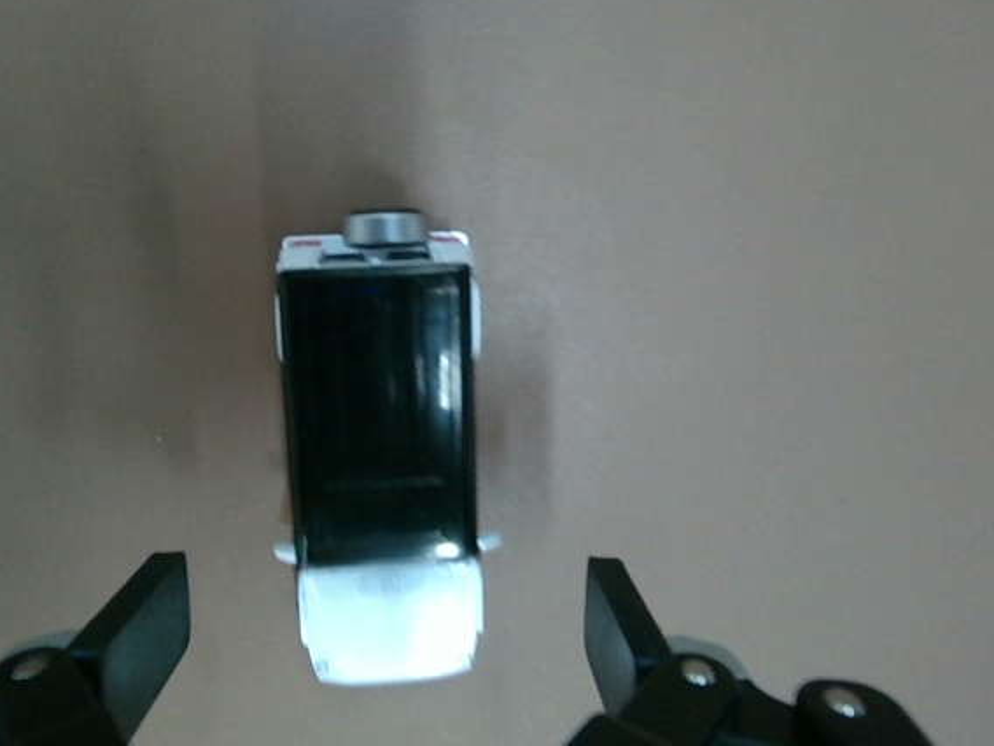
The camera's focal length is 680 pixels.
Relative to the claw's center line in the wrist camera, how far up or down is the jeep @ (385, 466) in centimeters? Use a full sentence. -> In the end effector's frame, the jeep @ (385, 466)'s up/down displacement from the approach line is 2.8 cm up.
Tell me the distance from the viewpoint to the jeep @ (385, 466). Use centimeters. Use a full sentence. -> Looking through the camera, the jeep @ (385, 466) is about 15.8 cm away.
